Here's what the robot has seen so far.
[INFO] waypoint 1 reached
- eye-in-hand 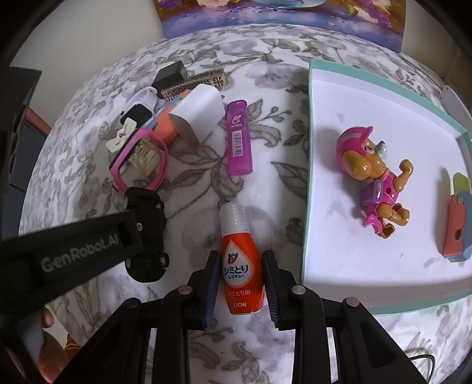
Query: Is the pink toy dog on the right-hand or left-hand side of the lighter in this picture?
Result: Right.
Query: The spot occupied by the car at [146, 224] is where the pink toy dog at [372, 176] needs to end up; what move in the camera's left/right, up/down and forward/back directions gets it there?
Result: 15.7 cm to the left, 3.2 cm down and 2.3 cm forward.
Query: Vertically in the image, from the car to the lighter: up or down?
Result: Up.
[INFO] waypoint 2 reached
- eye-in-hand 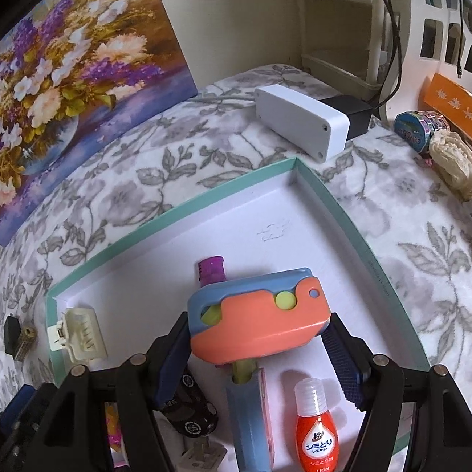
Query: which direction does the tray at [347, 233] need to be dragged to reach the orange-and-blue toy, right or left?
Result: Left.
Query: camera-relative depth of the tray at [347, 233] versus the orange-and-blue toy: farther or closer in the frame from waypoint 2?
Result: Farther.
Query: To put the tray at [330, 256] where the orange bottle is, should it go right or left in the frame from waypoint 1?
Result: Left.
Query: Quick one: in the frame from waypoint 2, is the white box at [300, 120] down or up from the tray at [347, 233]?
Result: Up.
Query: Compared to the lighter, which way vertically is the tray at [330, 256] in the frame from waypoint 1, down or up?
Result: Down.
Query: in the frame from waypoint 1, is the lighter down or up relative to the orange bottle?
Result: Up.
